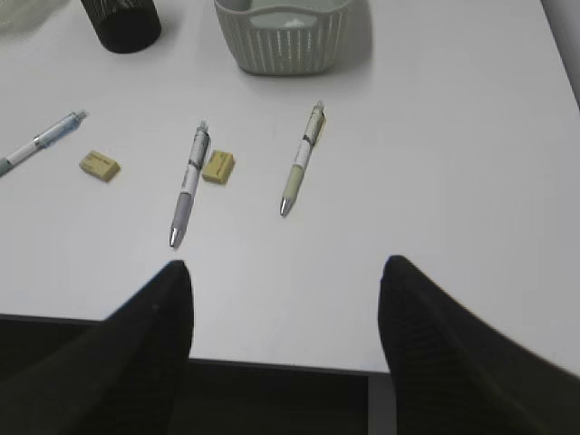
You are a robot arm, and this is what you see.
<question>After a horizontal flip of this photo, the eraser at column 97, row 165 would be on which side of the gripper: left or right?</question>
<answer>right</answer>
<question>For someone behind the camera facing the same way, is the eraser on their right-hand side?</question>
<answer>no</answer>
